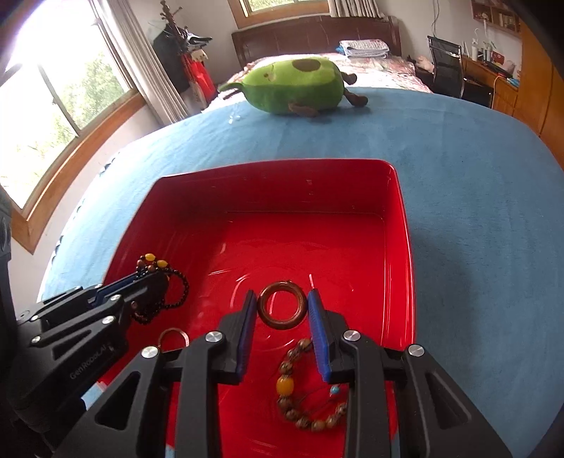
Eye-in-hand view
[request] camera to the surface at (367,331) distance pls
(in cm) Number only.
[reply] 14.8
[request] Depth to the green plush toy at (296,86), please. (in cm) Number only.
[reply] 28.3
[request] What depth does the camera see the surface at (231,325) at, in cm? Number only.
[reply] 8.7
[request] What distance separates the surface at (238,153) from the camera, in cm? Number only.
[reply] 31.2
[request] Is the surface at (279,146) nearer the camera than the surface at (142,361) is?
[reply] nope
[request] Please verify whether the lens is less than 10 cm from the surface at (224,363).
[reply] yep
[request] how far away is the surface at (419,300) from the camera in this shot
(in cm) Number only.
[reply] 14.8
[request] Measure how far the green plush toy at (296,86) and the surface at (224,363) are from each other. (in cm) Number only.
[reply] 36.5
